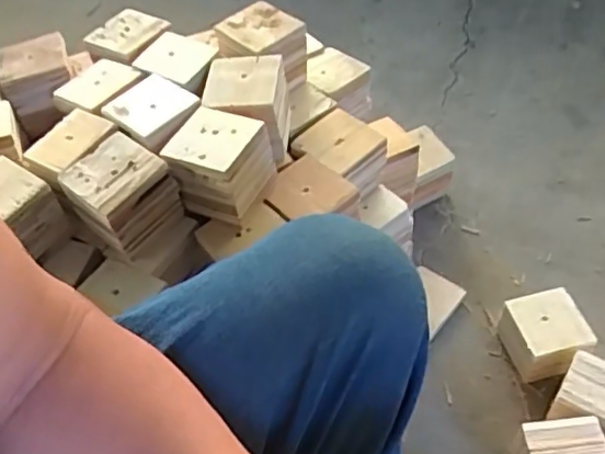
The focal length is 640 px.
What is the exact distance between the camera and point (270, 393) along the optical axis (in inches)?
15.98

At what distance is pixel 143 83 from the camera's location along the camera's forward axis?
792 mm

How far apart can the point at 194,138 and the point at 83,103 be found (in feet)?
0.618

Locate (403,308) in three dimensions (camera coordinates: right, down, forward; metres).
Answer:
(0.069, 0.056, 0.437)

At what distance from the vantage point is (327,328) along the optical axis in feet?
1.380

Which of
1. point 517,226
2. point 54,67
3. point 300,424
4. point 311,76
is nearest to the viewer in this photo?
point 300,424

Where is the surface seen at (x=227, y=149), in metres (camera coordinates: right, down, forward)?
(-0.083, -0.085, 0.701)

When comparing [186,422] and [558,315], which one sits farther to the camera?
[558,315]

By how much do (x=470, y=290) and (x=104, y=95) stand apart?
628 millimetres

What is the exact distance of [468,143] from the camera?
1276mm

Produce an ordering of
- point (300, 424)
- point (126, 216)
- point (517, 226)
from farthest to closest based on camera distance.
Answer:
point (517, 226)
point (126, 216)
point (300, 424)

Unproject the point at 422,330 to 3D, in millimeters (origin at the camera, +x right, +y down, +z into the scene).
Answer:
(88, 76, 466)

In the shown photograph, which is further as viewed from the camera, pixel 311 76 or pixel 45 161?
pixel 311 76

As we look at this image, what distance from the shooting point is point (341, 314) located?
1.387 feet

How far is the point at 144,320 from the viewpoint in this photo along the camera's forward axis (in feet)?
1.419

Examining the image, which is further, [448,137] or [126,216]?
[448,137]

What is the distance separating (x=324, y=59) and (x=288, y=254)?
2.076 ft

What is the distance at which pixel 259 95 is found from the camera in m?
0.756

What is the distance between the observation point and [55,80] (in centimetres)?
82.9

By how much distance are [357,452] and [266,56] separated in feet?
1.737

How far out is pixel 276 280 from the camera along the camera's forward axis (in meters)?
0.435

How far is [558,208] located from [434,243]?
0.834 ft

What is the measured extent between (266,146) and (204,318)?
382 millimetres
